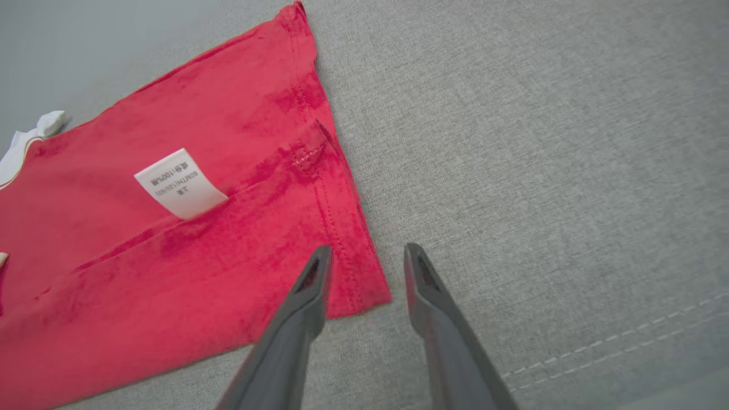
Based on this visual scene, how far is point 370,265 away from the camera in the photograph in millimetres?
120

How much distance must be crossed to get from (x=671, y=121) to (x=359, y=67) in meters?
0.15

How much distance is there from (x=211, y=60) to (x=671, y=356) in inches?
11.93

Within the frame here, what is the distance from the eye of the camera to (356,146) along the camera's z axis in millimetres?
147

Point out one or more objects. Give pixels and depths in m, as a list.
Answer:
- white care label (180, 182): 0.127 m

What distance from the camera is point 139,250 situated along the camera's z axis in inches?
6.09

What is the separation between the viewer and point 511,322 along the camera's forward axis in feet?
0.33

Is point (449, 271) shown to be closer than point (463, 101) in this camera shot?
Yes

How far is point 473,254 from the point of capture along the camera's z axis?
111 mm

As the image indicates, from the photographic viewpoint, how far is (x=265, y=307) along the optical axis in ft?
0.41

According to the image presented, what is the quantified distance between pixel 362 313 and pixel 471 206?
0.209 ft

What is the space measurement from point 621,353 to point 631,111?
0.10 meters

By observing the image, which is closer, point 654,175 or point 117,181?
point 654,175

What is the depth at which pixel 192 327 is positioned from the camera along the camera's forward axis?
130 millimetres

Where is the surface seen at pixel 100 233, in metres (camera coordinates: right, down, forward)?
(-0.171, 0.019, 0.176)

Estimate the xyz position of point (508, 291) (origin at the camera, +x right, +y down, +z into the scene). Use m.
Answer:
(0.054, 0.033, 0.104)

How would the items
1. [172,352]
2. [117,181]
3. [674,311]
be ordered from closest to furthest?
1. [674,311]
2. [172,352]
3. [117,181]

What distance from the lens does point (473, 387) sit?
0.181 ft
